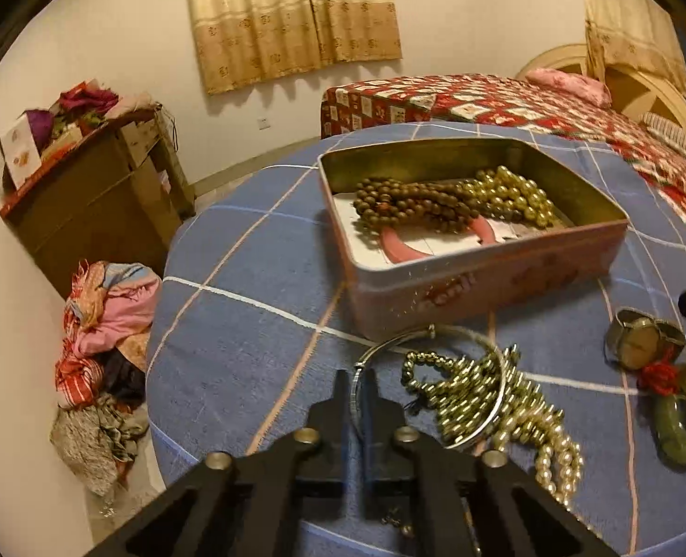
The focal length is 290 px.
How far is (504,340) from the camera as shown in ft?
0.427

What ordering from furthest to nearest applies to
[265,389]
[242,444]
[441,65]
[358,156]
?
[441,65] > [358,156] > [265,389] > [242,444]

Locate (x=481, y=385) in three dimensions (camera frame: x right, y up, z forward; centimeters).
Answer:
(6.1, -4.6, 10.9)

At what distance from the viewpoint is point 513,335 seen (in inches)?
5.16

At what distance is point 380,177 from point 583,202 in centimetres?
17.9

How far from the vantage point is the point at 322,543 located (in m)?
0.069

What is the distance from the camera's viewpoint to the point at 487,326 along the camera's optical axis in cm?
13.7

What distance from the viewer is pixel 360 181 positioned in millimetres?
243

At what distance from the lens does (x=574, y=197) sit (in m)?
0.175

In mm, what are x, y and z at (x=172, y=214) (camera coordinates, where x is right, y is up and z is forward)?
(-783, 311, 1133)

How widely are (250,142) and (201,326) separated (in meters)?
2.179

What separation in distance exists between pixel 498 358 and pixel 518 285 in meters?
0.043

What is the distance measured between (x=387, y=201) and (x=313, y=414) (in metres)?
0.146

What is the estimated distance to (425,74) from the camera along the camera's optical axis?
205.3 cm

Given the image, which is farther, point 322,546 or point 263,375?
point 263,375

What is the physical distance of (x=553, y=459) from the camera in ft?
0.252

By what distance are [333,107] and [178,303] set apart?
4.234ft

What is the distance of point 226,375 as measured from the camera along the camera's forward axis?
5.10 inches

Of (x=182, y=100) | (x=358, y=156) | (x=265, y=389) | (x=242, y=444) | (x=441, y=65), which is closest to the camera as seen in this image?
(x=242, y=444)

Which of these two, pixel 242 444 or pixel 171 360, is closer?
pixel 242 444

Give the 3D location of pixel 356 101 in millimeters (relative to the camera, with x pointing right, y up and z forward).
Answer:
(45, 692, 964)

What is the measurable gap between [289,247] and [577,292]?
0.664 feet
